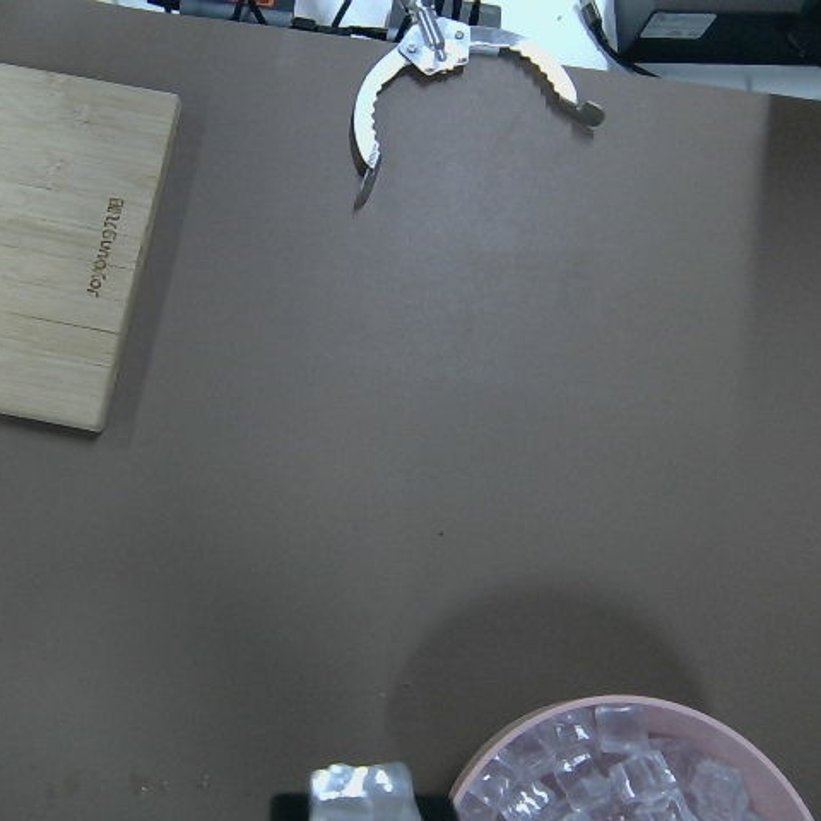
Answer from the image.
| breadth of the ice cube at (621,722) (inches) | 1.0 |
